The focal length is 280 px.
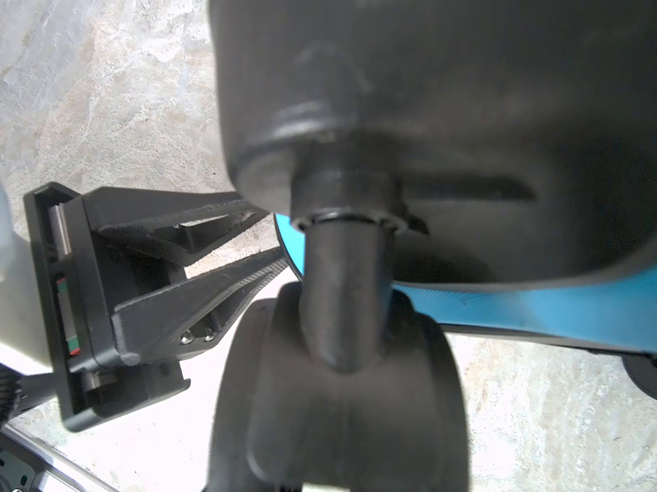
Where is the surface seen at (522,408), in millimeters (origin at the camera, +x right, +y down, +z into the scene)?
(172, 135, 242)

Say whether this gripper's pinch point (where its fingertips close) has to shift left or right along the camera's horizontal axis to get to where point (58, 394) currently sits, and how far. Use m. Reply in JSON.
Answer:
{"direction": "left", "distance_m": 0.100}

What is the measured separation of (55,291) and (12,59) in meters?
0.376

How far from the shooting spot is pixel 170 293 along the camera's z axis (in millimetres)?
115

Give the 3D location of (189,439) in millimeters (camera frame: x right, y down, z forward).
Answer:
(-144, 187, 271)

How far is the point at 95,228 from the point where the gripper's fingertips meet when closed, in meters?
0.117

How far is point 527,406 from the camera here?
241mm

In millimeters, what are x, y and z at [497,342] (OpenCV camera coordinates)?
(150, 81, 246)

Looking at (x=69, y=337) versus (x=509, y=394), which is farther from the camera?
(x=509, y=394)

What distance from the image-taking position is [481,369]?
246 millimetres

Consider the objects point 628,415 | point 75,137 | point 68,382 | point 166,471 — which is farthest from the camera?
point 75,137

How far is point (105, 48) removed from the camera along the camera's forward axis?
0.299 metres

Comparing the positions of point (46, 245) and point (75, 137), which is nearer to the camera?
point (46, 245)

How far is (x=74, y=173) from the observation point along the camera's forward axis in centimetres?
29.6

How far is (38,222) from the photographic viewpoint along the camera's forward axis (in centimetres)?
11.6

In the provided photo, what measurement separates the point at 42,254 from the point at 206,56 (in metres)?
0.253

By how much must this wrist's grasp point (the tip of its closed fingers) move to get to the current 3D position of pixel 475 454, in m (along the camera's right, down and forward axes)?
(0.137, 0.121, 0.152)

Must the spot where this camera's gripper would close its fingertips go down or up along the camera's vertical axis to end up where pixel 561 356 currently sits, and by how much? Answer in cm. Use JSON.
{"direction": "down", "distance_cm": 3.5}

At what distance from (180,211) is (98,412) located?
84 millimetres

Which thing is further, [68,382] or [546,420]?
[546,420]

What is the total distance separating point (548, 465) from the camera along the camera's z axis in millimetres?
237

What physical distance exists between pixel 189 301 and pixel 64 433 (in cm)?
33.2

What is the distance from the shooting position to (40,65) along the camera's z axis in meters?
0.306

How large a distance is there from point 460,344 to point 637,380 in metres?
0.143

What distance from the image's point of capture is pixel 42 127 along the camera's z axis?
303 mm

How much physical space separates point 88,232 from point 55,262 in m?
0.017

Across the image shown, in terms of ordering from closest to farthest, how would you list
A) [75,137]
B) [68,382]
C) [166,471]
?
[68,382]
[166,471]
[75,137]
